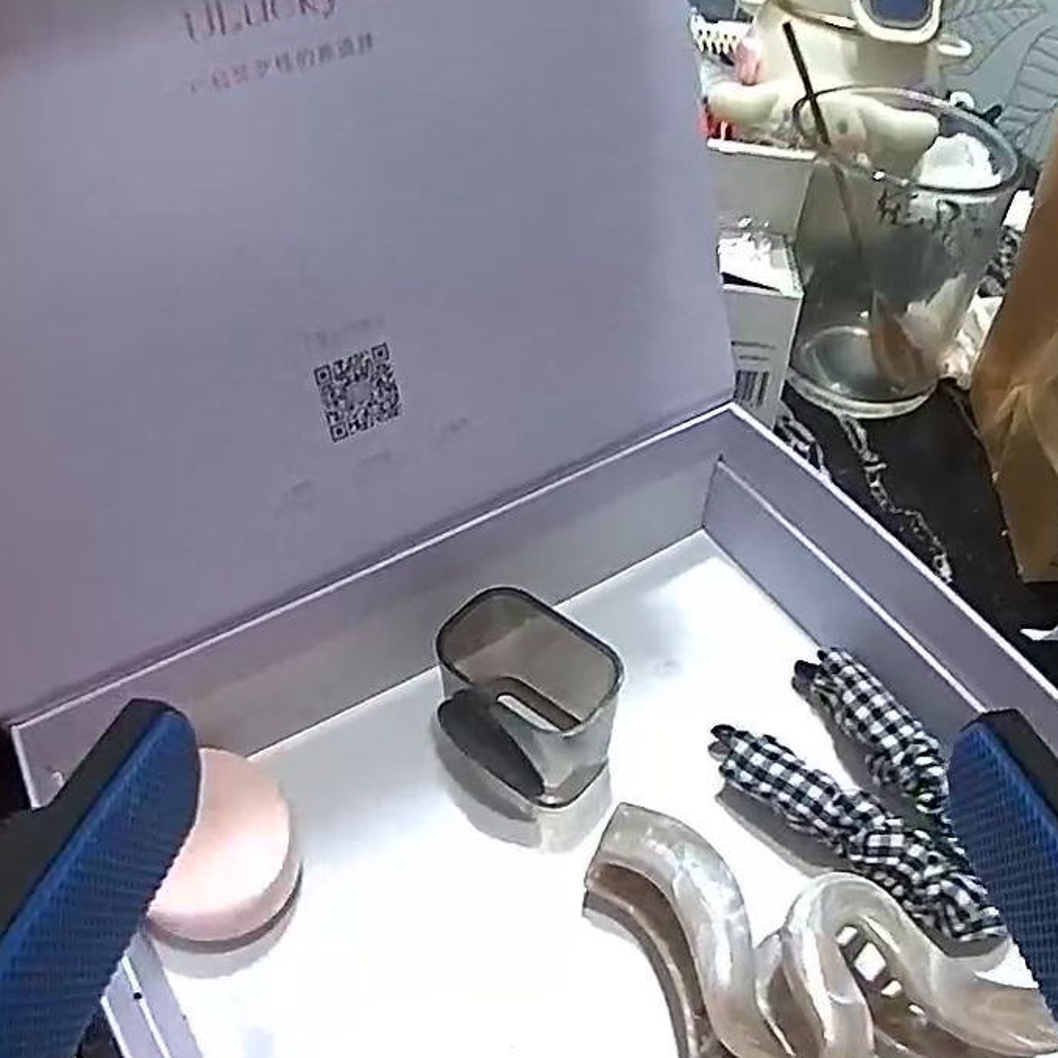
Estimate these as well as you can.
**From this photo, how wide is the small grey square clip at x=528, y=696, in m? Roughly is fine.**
About 0.04 m.

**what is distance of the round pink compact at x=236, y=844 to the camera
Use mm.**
It's about 210 mm away.

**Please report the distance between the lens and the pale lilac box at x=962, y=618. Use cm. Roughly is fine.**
Roughly 23 cm.

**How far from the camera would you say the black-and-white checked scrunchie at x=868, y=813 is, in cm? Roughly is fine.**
It's about 22 cm away.

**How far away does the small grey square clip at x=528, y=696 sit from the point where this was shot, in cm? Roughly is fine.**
The small grey square clip at x=528, y=696 sits about 22 cm away.

